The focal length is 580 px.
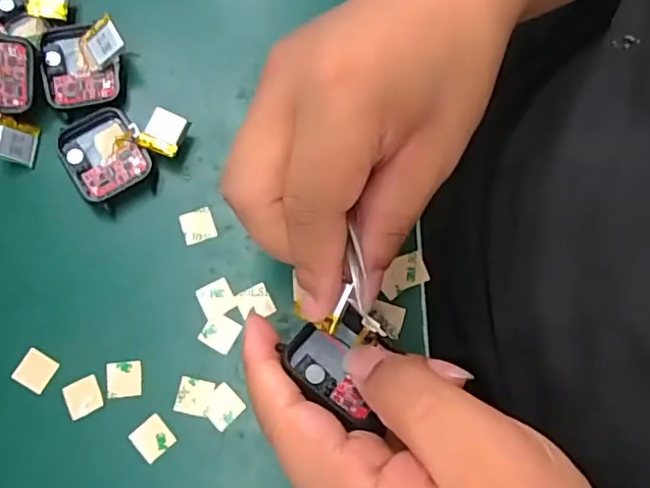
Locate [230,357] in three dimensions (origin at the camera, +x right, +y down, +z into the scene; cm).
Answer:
(-4.3, 5.1, 26.0)

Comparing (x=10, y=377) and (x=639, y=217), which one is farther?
(x=10, y=377)

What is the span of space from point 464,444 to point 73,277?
0.189 m

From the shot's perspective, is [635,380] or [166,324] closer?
[635,380]

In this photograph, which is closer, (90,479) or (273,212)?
(273,212)

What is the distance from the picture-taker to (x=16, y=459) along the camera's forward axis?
0.246 metres

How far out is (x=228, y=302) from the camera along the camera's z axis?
10.52 inches

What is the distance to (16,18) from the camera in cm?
29.3

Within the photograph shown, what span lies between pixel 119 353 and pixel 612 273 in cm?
21.0

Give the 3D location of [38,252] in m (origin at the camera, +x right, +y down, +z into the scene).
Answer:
(-0.136, 0.004, 0.269)

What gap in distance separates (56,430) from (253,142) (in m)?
0.158

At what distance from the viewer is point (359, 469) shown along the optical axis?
0.183 m

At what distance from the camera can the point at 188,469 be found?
24.8 centimetres

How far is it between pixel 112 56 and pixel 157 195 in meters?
0.072

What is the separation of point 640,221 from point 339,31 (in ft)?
0.441

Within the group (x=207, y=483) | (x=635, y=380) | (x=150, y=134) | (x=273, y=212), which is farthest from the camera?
(x=150, y=134)

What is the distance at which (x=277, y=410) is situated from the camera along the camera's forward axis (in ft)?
0.647

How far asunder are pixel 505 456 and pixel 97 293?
7.40 inches

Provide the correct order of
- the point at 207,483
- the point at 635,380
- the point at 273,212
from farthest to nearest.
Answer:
the point at 207,483 > the point at 635,380 > the point at 273,212

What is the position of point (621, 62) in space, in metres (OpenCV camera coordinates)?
(0.120, -0.073, 0.241)

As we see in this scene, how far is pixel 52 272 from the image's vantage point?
267 millimetres

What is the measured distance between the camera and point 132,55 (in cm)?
30.1

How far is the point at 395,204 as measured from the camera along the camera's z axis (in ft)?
0.686
